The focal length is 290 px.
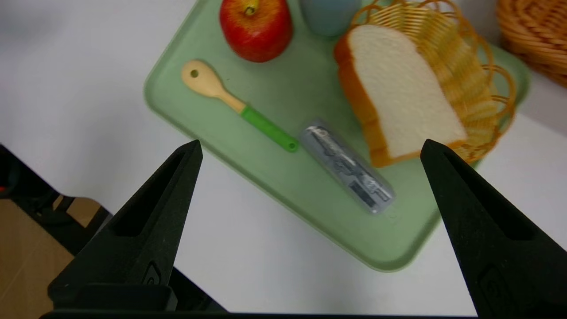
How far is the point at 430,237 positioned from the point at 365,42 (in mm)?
212

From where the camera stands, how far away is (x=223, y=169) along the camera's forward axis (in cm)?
35.0

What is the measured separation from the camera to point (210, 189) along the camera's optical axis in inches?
13.81

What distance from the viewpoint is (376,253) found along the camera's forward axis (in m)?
0.313

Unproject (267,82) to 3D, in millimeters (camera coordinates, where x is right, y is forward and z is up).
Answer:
(-22, 348, 95)

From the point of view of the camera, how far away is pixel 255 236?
1.106ft

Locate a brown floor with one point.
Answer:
(21, 261)

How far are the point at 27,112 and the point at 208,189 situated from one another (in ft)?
0.972

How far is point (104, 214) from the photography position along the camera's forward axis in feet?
1.594

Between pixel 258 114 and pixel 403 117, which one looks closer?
pixel 403 117

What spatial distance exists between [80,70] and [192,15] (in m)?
0.178

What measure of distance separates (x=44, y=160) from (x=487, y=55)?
56.7 centimetres

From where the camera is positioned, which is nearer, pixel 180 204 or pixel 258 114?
pixel 180 204

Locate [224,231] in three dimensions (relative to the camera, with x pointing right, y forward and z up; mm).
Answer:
(-74, 344, -84)

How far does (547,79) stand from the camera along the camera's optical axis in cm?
30.2

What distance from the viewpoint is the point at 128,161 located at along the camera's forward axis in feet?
1.222

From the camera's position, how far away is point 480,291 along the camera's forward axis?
7.9 centimetres

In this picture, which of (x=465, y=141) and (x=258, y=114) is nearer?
(x=465, y=141)
